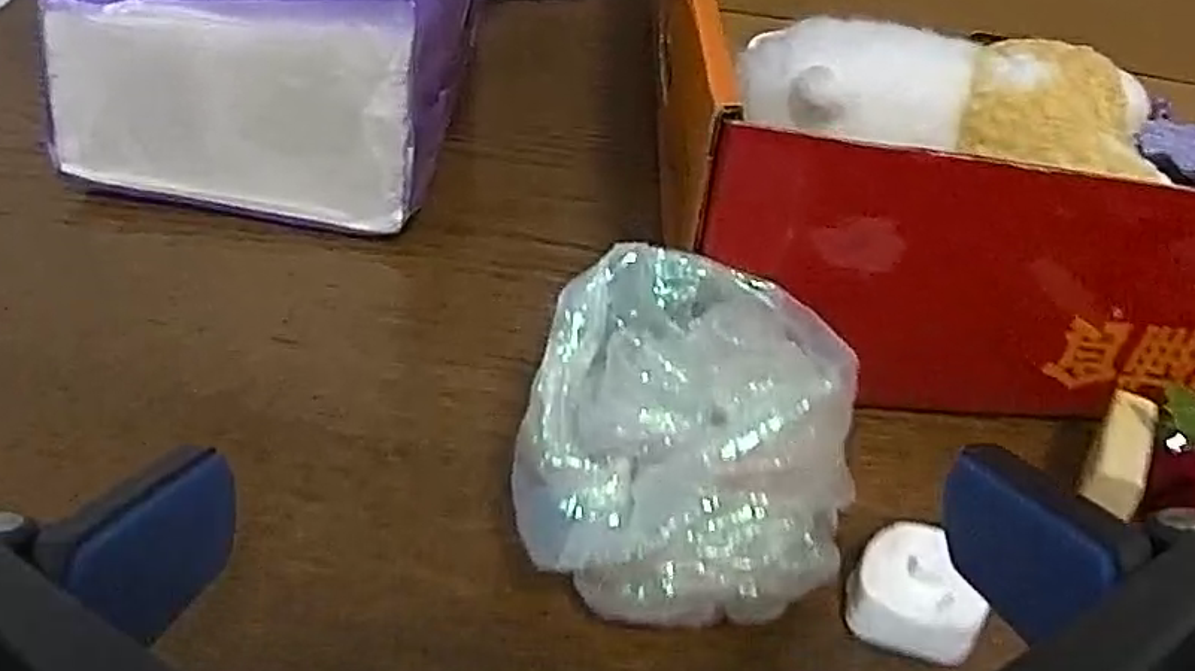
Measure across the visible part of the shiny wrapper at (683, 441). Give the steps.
Physical span: about 5.6 cm
Opposite edges: (527, 412), (847, 472)
Apparent span = sqrt((847 - 527)^2 + (472 - 412)^2) = 326 px
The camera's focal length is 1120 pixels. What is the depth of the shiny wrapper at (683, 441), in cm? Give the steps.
Distance = focal length * physical span / apparent span = 1120 * 5.6 / 326 = 19.2 cm
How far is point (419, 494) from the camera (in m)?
0.216
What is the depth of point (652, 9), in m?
0.412
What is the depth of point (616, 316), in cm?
19.6
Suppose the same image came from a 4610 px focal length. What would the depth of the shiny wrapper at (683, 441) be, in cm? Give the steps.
Distance = focal length * physical span / apparent span = 4610 * 5.6 / 326 = 79.2 cm
